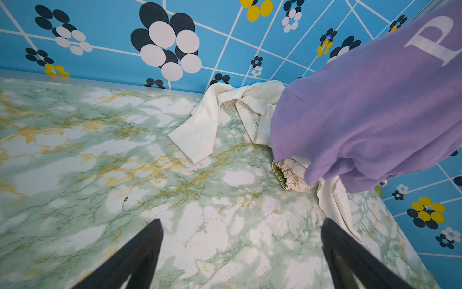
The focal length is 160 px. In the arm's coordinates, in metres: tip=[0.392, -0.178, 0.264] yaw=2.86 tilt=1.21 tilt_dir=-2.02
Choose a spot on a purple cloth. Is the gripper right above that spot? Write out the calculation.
Purple cloth: pixel (369, 117)
Spot straight below the gripper: (177, 263)
Gap right in the image ≈ 0.195 m
Gap up in the image ≈ 0.144 m
Image right, in the arm's axes = (cos(yaw), sin(yaw)) = (cos(2.86), sin(2.86)) = (-0.961, 0.278)
Image up, in the arm's axes = (-sin(yaw), cos(yaw)) = (-0.278, -0.961)
Move = gap right · image right + gap up · image up = 0.195 · (-0.961, 0.278) + 0.144 · (-0.278, -0.961) = (-0.227, -0.084) m
Target = tip + move = (0.392, -0.178) + (-0.227, -0.084) = (0.165, -0.262) m
Length of the move = √((-0.227)² + (-0.084)²) = 0.242 m
Lined up (within 0.02 m)? 0.242 ≥ 0.02, so no
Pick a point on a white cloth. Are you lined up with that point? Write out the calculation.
White cloth: pixel (193, 136)
Spot straight below the gripper: (177, 263)
Gap right in the image ≈ -0.020 m, ignoring height (the point only appears right of the landing spot because of the viewpoint)
Gap up in the image ≈ 0.232 m
Image right, in the arm's axes = (cos(yaw), sin(yaw)) = (cos(2.86), sin(2.86)) = (-0.961, 0.278)
Image up, in the arm's axes = (-sin(yaw), cos(yaw)) = (-0.278, -0.961)
Move = gap right · image right + gap up · image up = -0.020 · (-0.961, 0.278) + 0.232 · (-0.278, -0.961) = (-0.045, -0.229) m
Target = tip + move = (0.392, -0.178) + (-0.045, -0.229) = (0.347, -0.407) m
Length of the move = √((-0.045)² + (-0.229)²) = 0.233 m
Lined up (within 0.02 m)? 0.233 ≥ 0.02, so no
